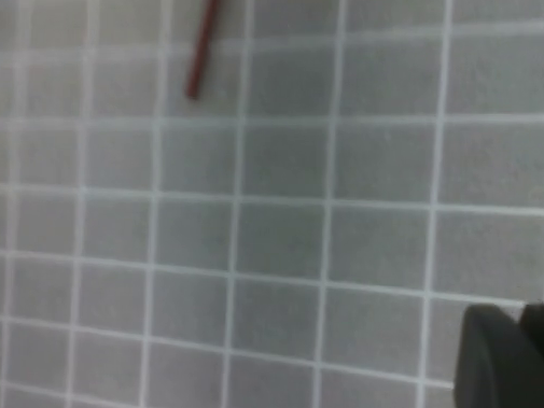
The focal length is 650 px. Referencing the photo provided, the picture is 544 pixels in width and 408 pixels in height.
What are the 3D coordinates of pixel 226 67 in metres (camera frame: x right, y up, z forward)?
(-0.023, 0.070, 0.335)

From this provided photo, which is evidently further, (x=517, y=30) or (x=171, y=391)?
(x=171, y=391)

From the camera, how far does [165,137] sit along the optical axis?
1.145 ft

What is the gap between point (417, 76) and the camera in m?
0.296

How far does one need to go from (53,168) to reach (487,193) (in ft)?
0.789

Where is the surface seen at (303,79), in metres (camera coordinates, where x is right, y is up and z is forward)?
(0.015, 0.061, 0.319)

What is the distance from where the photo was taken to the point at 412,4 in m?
0.299

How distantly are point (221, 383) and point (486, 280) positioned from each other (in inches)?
5.56

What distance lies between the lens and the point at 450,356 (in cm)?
28.6

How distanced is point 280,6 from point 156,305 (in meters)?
0.167

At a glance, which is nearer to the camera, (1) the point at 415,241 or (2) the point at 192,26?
(1) the point at 415,241

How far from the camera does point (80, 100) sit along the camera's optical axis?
37.2 cm

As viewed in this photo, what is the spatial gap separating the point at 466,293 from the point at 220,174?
0.134 meters

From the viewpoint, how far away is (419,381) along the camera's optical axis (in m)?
0.291

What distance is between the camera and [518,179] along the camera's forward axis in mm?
278

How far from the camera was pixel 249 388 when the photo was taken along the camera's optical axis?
1.065 feet

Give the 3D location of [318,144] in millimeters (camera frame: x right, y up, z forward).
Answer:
(22, 29, 314)

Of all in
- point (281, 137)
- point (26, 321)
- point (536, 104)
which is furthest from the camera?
point (26, 321)

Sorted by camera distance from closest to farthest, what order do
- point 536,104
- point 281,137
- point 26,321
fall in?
1. point 536,104
2. point 281,137
3. point 26,321

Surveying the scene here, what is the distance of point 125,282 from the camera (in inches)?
14.04

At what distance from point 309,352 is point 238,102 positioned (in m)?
0.130

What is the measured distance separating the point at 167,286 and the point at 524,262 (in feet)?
0.581
